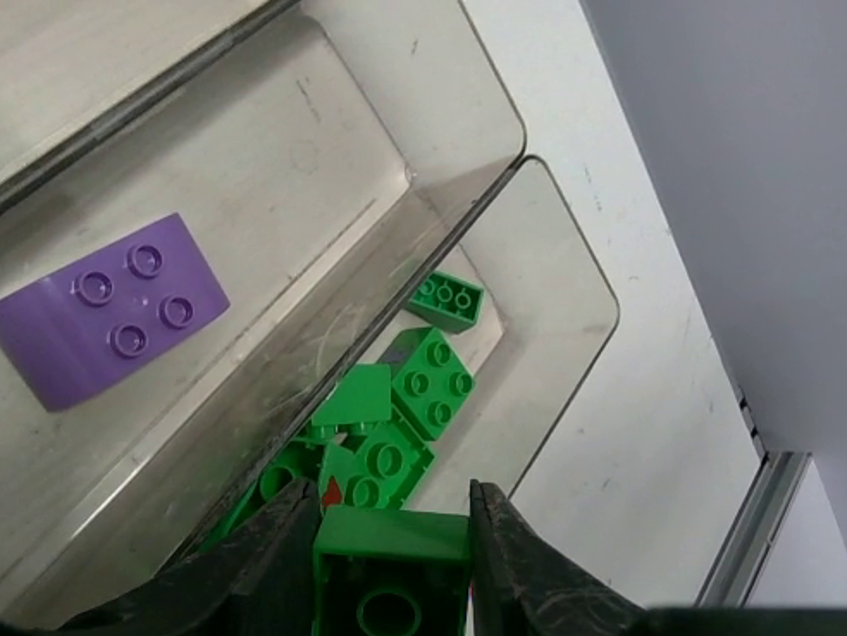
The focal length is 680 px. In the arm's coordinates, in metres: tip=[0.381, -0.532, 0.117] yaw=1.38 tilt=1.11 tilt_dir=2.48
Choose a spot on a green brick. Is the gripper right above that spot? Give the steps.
Green brick: pixel (434, 383)
Going straight down, the gripper lands at: (395, 496)
Gap right in the image ≈ 0.080 m
Gap up in the image ≈ 0.035 m
Image right, in the arm's axes = (cos(yaw), sin(yaw)) = (cos(1.38), sin(1.38)) = (0.190, 0.982)
Image up, in the arm's axes = (-sin(yaw), cos(yaw)) = (-0.982, 0.190)
Move = gap right * image right + gap up * image up = 0.080 * (0.190, 0.982) + 0.035 * (-0.982, 0.190) = (-0.019, 0.085) m
Target = tip + move = (0.381, -0.532) + (-0.019, 0.085) = (0.362, -0.447) m
Length of the move = sqrt((-0.019)^2 + 0.085^2) = 0.087 m
Lined up (within 0.02 m)? 0.087 >= 0.02, so no
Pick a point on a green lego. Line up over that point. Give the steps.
Green lego: pixel (391, 569)
Going straight down, the gripper lands at: (395, 496)
Gap right in the image ≈ -0.010 m
Gap up in the image ≈ -0.014 m
Image right, in the arm's axes = (cos(yaw), sin(yaw)) = (cos(1.38), sin(1.38)) = (0.190, 0.982)
Image up, in the arm's axes = (-sin(yaw), cos(yaw)) = (-0.982, 0.190)
Move = gap right * image right + gap up * image up = -0.010 * (0.190, 0.982) + (-0.014) * (-0.982, 0.190) = (0.012, -0.012) m
Target = tip + move = (0.381, -0.532) + (0.012, -0.012) = (0.393, -0.544) m
Length of the move = sqrt(0.012^2 + (-0.012)^2) = 0.017 m
Lined up before the move (within 0.02 m)? 0.017 < 0.02, so yes
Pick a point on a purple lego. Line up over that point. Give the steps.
Purple lego: pixel (100, 318)
Going straight down, the gripper lands at: (395, 496)
Gap right in the image ≈ -0.040 m
Gap up in the image ≈ 0.045 m
Image right, in the arm's axes = (cos(yaw), sin(yaw)) = (cos(1.38), sin(1.38)) = (0.190, 0.982)
Image up, in the arm's axes = (-sin(yaw), cos(yaw)) = (-0.982, 0.190)
Move = gap right * image right + gap up * image up = -0.040 * (0.190, 0.982) + 0.045 * (-0.982, 0.190) = (-0.052, -0.031) m
Target = tip + move = (0.381, -0.532) + (-0.052, -0.031) = (0.329, -0.563) m
Length of the move = sqrt((-0.052)^2 + (-0.031)^2) = 0.061 m
Lined up before the move (within 0.02 m)? 0.061 >= 0.02, so no
